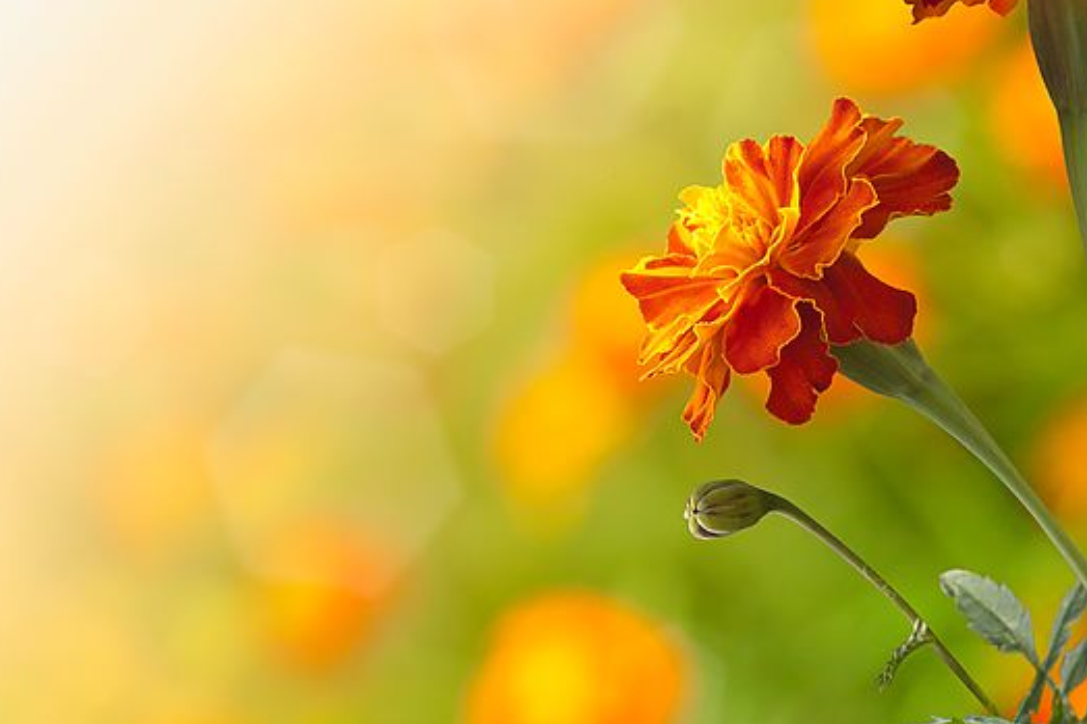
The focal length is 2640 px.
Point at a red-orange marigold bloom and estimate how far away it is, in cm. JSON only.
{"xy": [785, 260], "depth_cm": 35.7}
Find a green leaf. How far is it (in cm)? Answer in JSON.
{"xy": [1058, 639], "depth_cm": 36.7}
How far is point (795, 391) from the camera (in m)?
0.36
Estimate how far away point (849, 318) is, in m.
0.36
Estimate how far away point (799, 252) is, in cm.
35.7
